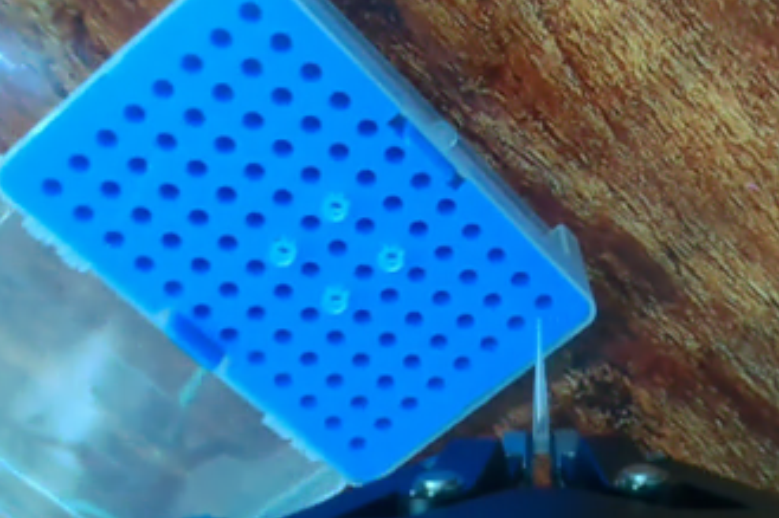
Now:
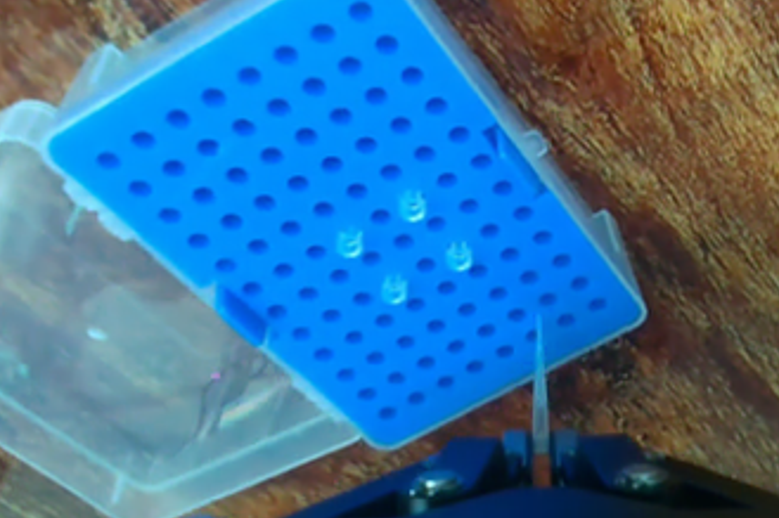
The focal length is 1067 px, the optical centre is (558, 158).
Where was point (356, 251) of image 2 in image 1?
[291, 261]
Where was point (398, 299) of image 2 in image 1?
[341, 309]
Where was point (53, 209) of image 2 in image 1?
[39, 268]
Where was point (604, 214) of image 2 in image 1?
[561, 229]
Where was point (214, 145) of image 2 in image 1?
[143, 162]
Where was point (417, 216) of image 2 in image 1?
[343, 218]
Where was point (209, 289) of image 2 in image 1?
[162, 315]
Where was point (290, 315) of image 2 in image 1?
[242, 338]
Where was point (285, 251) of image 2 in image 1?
[226, 269]
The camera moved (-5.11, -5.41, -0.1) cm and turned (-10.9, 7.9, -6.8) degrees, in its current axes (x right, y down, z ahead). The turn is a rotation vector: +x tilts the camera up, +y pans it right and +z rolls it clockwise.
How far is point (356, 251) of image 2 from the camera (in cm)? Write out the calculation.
In image 1: (291, 261)
Lens distortion: small
Corrected for the turn = (291, 261) rotated by (10.9, -7.9, 6.8) degrees = (128, 15)
Disparity in y = 15 - 251 = -236 px
Pixels from centre = 15 - 158 = -143 px
Depth = (focal length * move down - pixels from centre * move ahead) / disparity = (1067 * (-5.41) - (-143) * (-0.1)) / (-236) = (-5772.47 - 14.3) / (-236) = -5786.77 / (-236) = 24.5 cm
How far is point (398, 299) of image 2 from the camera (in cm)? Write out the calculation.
In image 1: (341, 309)
Lens distortion: small
Corrected for the turn = (341, 309) rotated by (10.9, -7.9, 6.8) degrees = (179, 70)
Disparity in y = 70 - 299 = -229 px
Pixels from centre = 70 - 158 = -88 px
Depth = (focal length * move down - pixels from centre * move ahead) / disparity = (1067 * (-5.41) - (-88) * (-0.1)) / (-229) = (-5772.47 - 8.8) / (-229) = -5781.27 / (-229) = 25.2 cm
